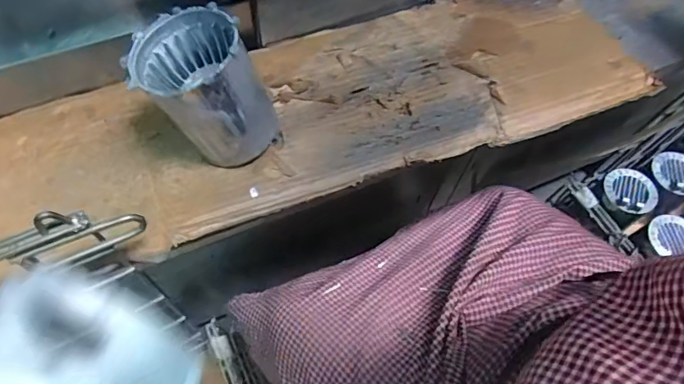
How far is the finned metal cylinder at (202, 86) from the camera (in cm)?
42.9
